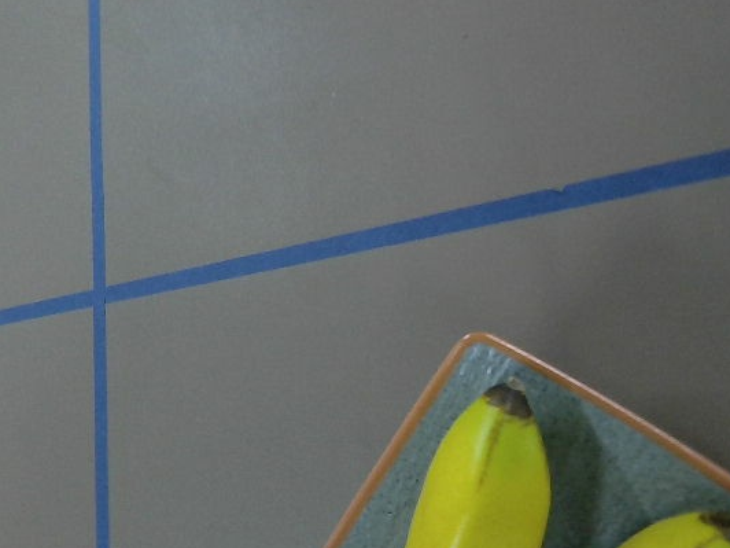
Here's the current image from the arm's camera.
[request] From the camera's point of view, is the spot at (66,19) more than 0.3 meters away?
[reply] yes
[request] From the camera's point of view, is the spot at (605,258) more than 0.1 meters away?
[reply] yes
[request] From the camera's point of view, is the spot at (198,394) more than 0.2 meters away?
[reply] yes
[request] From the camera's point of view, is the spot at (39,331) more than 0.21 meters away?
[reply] yes
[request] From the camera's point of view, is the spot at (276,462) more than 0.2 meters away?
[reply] yes
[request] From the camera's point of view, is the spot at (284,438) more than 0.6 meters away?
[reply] no
